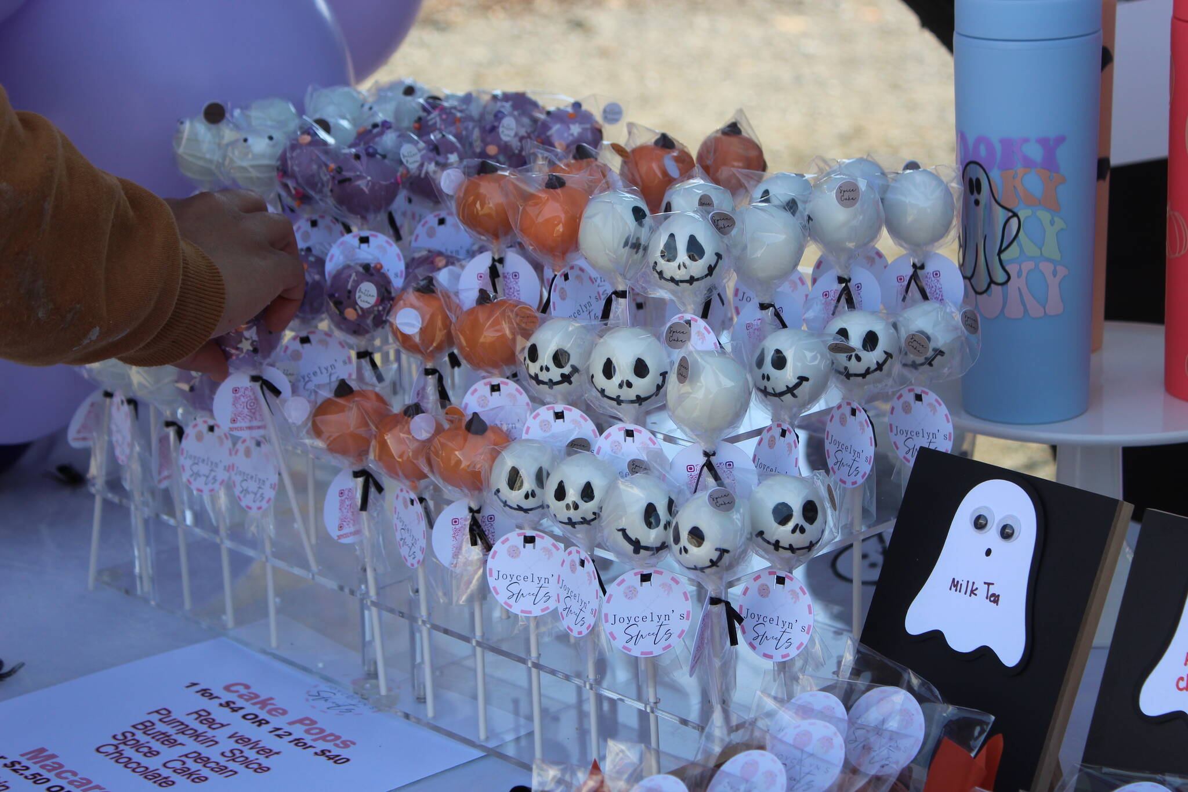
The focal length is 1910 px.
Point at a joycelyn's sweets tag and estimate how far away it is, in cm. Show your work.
Location: (647, 611)
Opposite edges: (609, 637), (684, 584)
Size in the image = √((684 - 609)² + (637 - 584)²) = 92 px
True size ≈ 4.4 cm
Distance from the camera = focal length × true size / size in the image = 1910 × 4.4 / 92 = 91.3 cm
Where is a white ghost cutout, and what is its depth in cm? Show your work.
Location: (982, 574)
Opposite edges: (963, 650), (1006, 481)
Size in the image = √((1006 - 963)² + (650 - 481)²) = 174 px
True size ≈ 8.1 cm
Distance from the camera = focal length × true size / size in the image = 1910 × 8.1 / 174 = 88.9 cm
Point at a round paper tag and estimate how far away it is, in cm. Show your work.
Location: (776, 615)
Opposite edges: (769, 569), (782, 661)
Size in the image = √((782 - 769)² + (661 - 569)²) = 93 px
True size ≈ 4.5 cm
Distance from the camera = focal length × true size / size in the image = 1910 × 4.5 / 93 = 92.4 cm
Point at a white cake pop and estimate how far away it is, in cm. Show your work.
Location: (708, 394)
Opposite edges: (703, 447), (712, 351)
Size in the image = √((712 - 703)² + (447 - 351)²) = 96 px
True size ≈ 4.5 cm
Distance from the camera = focal length × true size / size in the image = 1910 × 4.5 / 96 = 89.5 cm
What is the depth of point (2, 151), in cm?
90.9
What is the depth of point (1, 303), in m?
0.932
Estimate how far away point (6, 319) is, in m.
0.937
